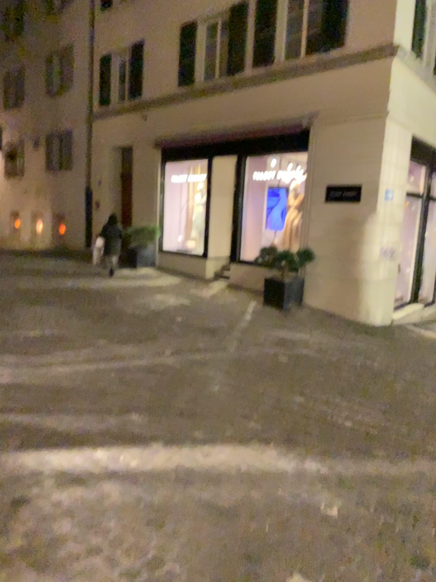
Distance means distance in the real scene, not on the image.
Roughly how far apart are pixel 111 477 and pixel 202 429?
3.12 feet

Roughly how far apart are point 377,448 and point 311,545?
151 centimetres

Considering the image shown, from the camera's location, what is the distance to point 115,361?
15.9 ft

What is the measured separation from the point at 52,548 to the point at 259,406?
7.79 feet

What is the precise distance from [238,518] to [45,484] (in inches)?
39.2

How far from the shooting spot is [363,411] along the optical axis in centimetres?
436

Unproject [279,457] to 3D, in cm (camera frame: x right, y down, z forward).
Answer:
(40, 111, 312)

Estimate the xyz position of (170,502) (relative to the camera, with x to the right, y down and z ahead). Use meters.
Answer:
(-0.23, 1.08, 2.41)

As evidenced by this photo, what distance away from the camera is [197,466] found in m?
2.85

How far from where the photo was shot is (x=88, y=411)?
11.6 ft

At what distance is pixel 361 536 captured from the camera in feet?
7.58

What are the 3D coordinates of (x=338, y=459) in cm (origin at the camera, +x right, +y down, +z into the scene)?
(80, 116, 320)

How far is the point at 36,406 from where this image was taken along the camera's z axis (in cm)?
351

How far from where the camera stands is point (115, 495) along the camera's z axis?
7.95ft

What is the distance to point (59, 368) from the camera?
446 centimetres

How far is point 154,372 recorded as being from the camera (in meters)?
4.65
